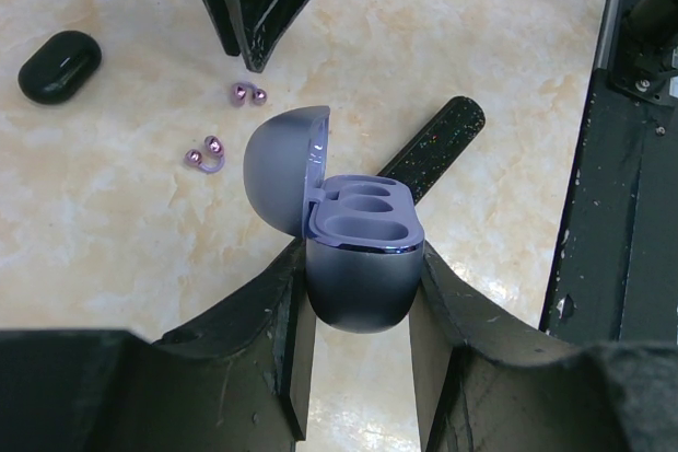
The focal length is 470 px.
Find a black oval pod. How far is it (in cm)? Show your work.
Pixel: (61, 66)
Endpoints: (29, 98), (90, 37)
Apparent size = √((90 - 29)² + (98 - 37)²) = 86 px
Physical size ≈ 6.6 cm
Depth = focal length · physical size / apparent size = 470 · 6.6 / 86 = 36.1 cm
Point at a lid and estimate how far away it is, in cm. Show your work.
Pixel: (287, 146)
Endpoints: (278, 229), (289, 110)
Apparent size = √((289 - 278)² + (229 - 110)²) = 120 px
Physical size ≈ 2.9 cm
Depth = focal length · physical size / apparent size = 470 · 2.9 / 120 = 11.4 cm
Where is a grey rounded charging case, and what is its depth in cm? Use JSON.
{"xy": [348, 211], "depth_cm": 11.0}
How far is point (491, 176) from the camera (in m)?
0.428
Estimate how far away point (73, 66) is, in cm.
35.7
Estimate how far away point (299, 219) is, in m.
0.107
